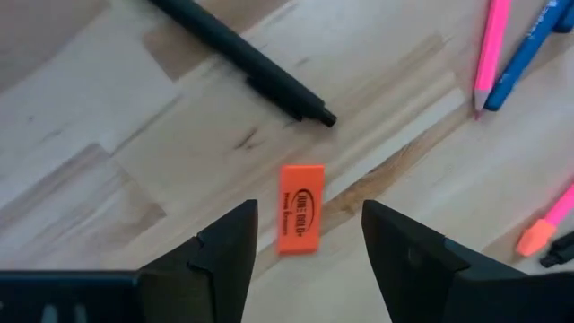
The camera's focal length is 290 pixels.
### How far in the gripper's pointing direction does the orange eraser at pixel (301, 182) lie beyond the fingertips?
0.030 meters in the pointing direction.

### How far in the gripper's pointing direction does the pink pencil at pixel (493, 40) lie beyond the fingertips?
0.057 meters in the pointing direction.

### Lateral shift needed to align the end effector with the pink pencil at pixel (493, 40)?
Looks like 0.090 meters to the right.

